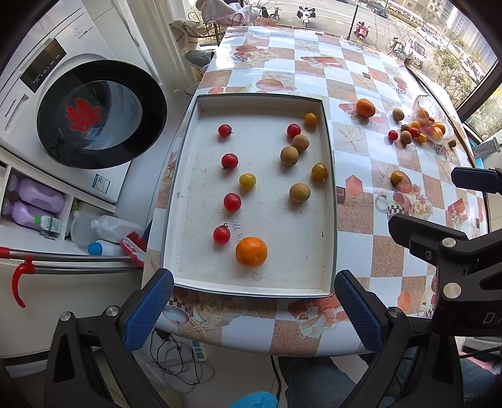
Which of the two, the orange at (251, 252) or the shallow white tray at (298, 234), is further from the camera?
The shallow white tray
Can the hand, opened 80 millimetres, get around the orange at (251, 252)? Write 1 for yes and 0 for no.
1
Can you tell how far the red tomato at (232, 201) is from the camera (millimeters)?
240 millimetres
